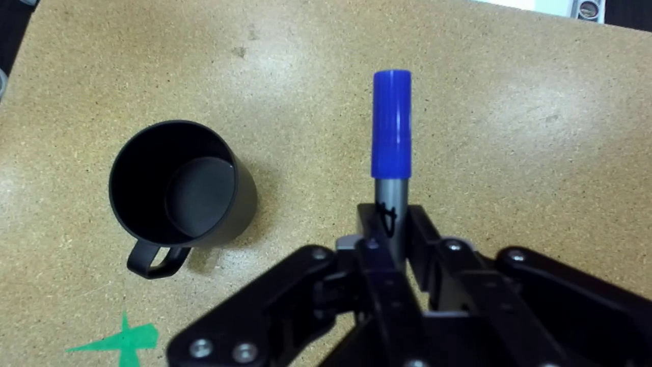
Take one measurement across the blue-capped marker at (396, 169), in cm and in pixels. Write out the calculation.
True size ≈ 1.7 cm
Edges: (371, 169), (410, 169)
Size in pixels = 410 − 371 = 39 px
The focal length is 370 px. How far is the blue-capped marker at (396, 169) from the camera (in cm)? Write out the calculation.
Depth = focal length × true size / size in pixels = 370 × 1.7 / 39 = 16.1 cm
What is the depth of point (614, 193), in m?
0.332
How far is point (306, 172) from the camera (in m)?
0.342
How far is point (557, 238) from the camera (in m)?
0.324
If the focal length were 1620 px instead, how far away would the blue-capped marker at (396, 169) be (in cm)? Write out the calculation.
Depth = focal length × true size / size in pixels = 1620 × 1.7 / 39 = 70.6 cm
